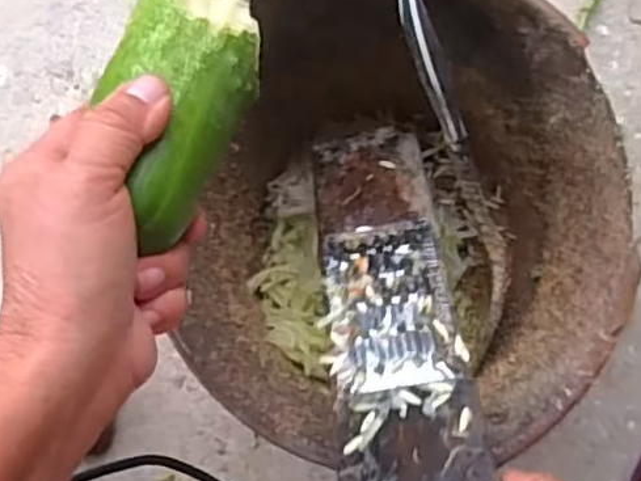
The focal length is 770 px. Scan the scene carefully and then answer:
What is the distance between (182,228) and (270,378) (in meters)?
0.275

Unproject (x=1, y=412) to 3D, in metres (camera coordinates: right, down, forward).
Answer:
(-0.100, 0.054, 0.244)

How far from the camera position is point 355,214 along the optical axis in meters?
0.562

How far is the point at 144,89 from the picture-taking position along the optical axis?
0.288 m

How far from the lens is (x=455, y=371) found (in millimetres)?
452

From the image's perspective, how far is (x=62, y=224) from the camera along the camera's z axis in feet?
0.847

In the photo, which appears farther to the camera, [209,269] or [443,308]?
[209,269]

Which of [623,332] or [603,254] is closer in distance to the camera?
[603,254]

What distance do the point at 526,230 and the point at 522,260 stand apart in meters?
0.028

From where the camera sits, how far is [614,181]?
0.492m

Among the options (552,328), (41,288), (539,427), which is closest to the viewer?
(41,288)

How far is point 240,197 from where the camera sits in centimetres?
64.0

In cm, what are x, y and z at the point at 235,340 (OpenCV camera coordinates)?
(-6.1, 7.2, 55.9)

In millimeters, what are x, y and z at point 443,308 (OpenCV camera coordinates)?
(77, 43, 483)

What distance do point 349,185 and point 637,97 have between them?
12.51 inches

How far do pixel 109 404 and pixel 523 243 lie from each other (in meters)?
0.474

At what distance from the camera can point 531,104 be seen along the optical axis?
1.875 ft

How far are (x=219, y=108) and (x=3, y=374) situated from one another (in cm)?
13.1

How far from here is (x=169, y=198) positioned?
29.2 centimetres

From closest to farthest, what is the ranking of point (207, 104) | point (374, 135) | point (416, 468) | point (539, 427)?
point (207, 104)
point (416, 468)
point (539, 427)
point (374, 135)

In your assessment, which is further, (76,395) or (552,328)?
(552,328)

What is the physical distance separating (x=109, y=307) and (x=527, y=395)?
0.327 metres

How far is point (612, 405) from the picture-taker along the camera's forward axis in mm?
686
